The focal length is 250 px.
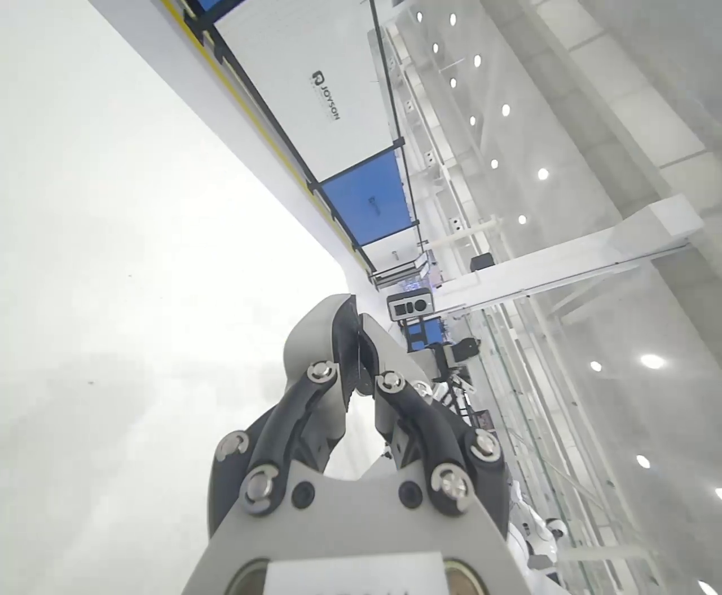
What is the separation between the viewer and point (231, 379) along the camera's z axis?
0.967 feet

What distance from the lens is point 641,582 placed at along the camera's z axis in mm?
3038

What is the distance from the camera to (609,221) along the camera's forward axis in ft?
8.227

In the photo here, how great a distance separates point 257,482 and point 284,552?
0.014 metres

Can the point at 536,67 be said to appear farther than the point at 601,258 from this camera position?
Yes

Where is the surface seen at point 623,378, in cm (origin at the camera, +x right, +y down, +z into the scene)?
(311.3, 91.5, 285.5)

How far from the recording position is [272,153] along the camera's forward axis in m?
1.709

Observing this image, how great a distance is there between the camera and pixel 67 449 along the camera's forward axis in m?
0.154

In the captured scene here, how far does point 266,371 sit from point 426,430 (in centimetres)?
33.0

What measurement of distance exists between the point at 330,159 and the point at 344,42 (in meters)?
0.628

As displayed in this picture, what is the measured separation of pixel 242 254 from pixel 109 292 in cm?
18.7

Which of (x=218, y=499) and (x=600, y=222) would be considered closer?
(x=218, y=499)

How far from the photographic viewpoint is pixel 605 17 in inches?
88.83

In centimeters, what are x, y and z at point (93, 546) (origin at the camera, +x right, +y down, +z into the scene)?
(-15.8, 15.2, 15.4)

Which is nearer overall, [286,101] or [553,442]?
[286,101]

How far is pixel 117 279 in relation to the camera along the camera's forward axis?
0.202 meters

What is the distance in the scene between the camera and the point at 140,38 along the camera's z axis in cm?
94.9
